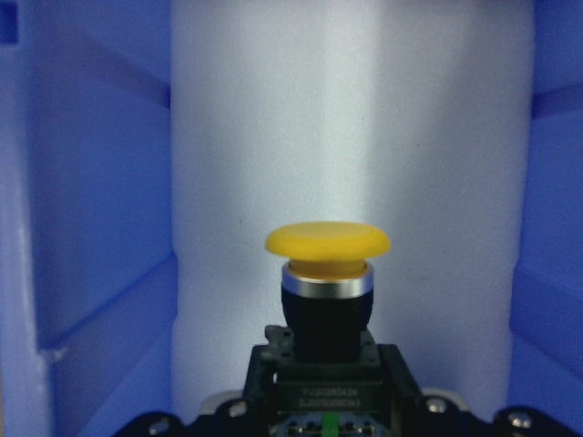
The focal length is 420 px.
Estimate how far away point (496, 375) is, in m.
0.23
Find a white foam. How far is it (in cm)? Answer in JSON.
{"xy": [377, 113], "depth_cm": 21.2}
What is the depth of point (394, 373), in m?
0.13
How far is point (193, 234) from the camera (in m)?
0.22
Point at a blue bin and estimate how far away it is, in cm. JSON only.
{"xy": [87, 278], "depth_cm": 13.4}
